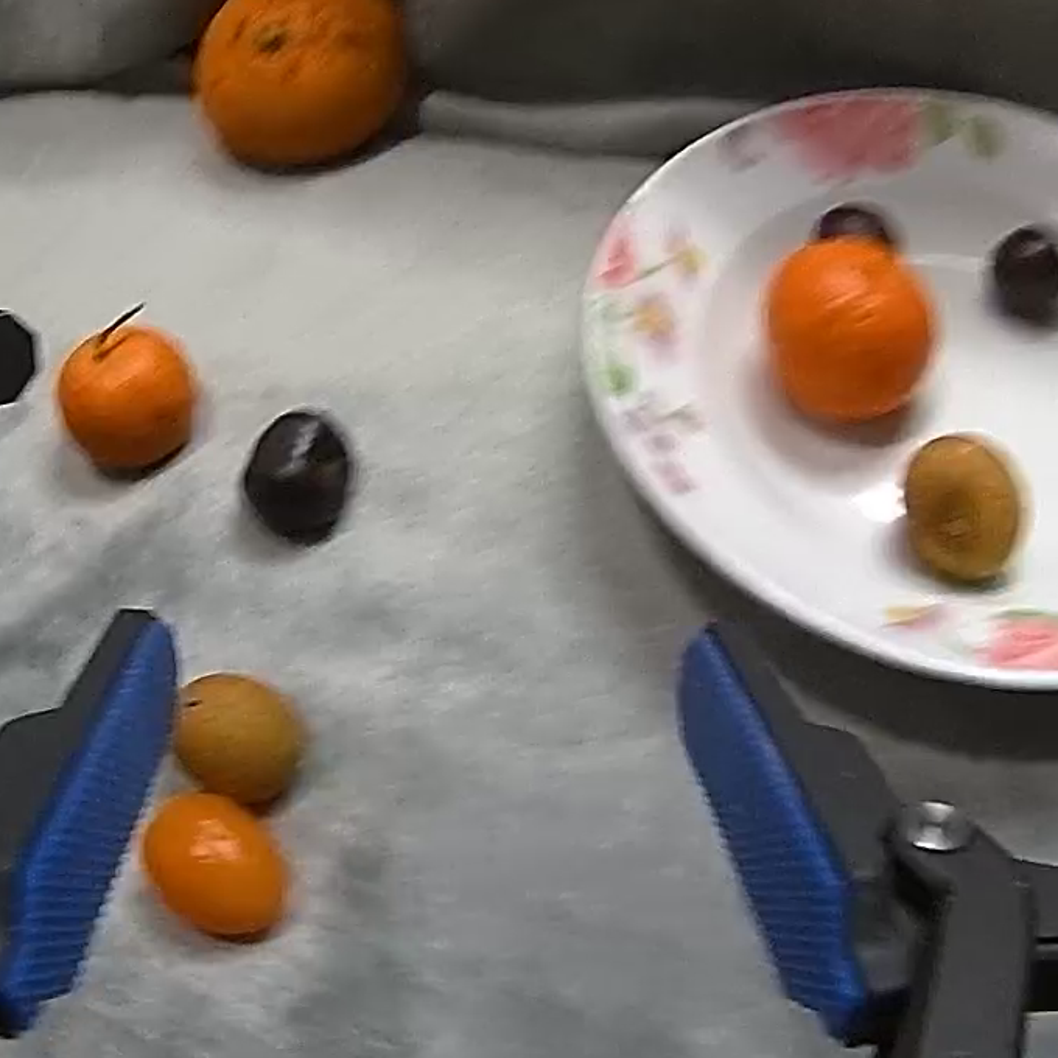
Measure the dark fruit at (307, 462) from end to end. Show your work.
Physical size ≈ 2.8 cm
Endpoints: (271, 529), (331, 420)
Apparent size = √((331 - 271)² + (529 - 420)²) = 124 px
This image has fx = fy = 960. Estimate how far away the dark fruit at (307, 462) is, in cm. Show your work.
Distance from the camera = focal length · physical size / apparent size = 960 · 2.8 / 124 = 21.7 cm
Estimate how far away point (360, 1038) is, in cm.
13.6
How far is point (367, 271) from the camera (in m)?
0.28
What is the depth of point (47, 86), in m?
0.41
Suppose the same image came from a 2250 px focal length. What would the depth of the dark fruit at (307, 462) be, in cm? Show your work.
Distance from the camera = focal length · physical size / apparent size = 2250 · 2.8 / 124 = 50.8 cm
